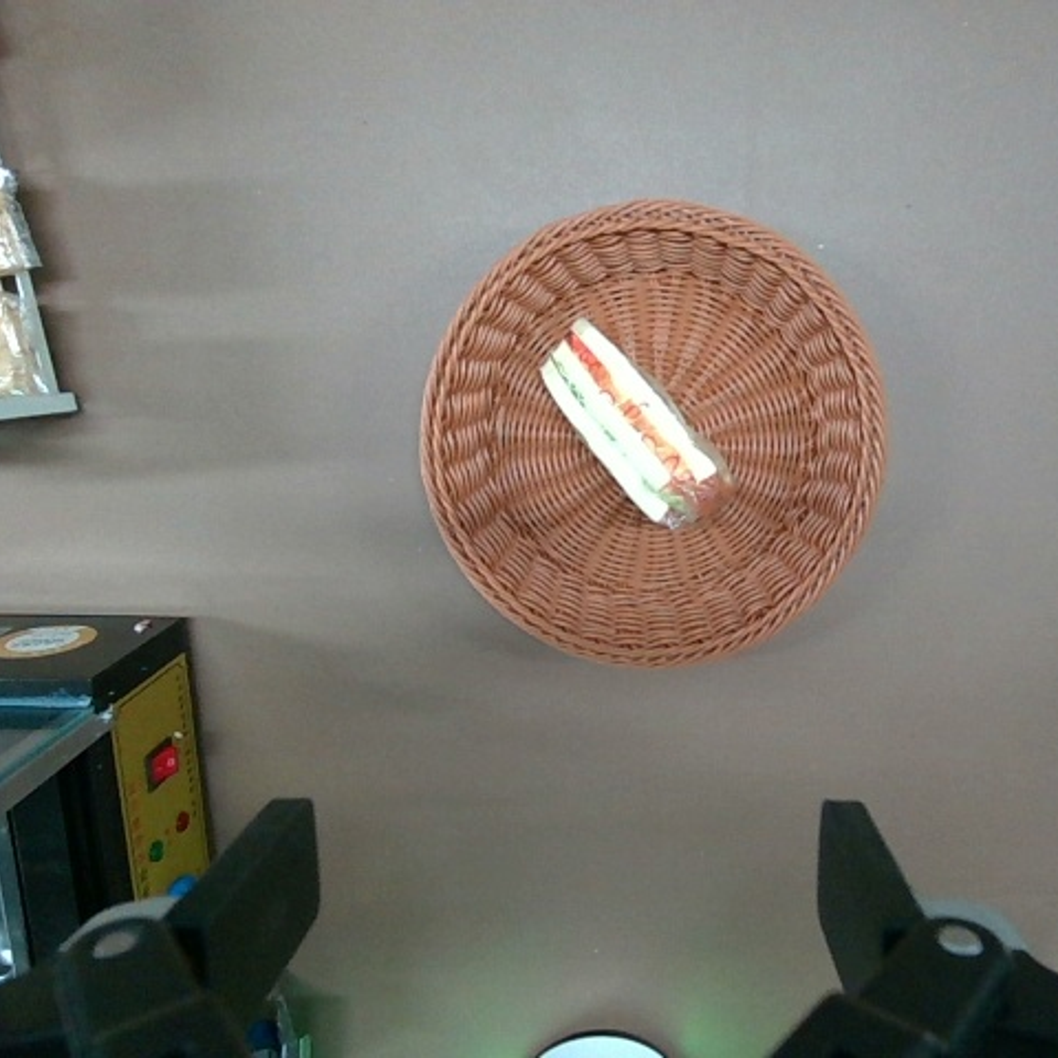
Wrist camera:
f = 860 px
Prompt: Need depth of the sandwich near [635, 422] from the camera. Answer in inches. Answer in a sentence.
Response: The distance from the camera to the sandwich near [635, 422] is 19.6in.

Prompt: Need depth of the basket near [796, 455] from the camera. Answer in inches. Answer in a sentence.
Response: The distance from the camera to the basket near [796, 455] is 22.9in.

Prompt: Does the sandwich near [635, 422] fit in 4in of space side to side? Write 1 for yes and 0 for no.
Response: 1

